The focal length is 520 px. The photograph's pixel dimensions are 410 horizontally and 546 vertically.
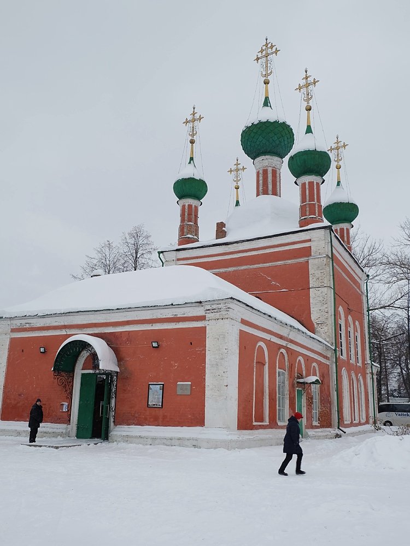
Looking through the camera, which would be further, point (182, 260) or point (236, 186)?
point (236, 186)

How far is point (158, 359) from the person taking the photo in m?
12.3

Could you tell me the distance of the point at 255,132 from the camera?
70.7 feet

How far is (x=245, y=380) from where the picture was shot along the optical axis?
39.5ft

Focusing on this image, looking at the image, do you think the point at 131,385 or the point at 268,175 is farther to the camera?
the point at 268,175

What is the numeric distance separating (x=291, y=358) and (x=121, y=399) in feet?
16.9

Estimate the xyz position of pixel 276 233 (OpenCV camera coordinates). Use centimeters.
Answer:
(254, -139, 1844)

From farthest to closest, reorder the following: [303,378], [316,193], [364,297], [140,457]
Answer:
1. [364,297]
2. [316,193]
3. [303,378]
4. [140,457]

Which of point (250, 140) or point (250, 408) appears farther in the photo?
point (250, 140)

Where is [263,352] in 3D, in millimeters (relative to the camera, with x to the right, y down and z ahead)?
(1476, 2016, 13125)

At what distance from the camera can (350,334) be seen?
20797mm

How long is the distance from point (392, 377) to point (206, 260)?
29.7 meters

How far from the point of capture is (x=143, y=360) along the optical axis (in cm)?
1247

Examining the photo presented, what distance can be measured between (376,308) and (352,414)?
9.82m

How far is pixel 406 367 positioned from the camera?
3278cm

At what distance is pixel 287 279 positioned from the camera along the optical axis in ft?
59.9

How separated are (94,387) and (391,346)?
83.8 ft

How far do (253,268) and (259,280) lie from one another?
21.3 inches

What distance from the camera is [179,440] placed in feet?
36.5

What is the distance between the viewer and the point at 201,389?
11484 millimetres

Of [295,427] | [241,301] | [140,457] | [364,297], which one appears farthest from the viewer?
[364,297]

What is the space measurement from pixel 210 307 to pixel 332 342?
7401mm

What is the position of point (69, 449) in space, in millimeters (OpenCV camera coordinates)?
(-2821, 3688, 10797)
